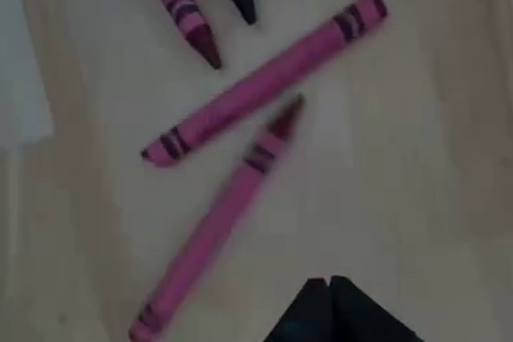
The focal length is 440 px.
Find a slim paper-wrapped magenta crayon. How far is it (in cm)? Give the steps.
Location: (346, 27)
Endpoints: (152, 161), (383, 3)
Size in pixels = sqrt((383 - 152)^2 + (161 - 3)^2) = 280 px
True size: about 8.2 cm
Distance from the camera = focal length * true size / size in pixels = 440 * 8.2 / 280 = 12.9 cm
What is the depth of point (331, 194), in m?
0.135
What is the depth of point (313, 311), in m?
0.084
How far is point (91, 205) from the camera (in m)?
0.145
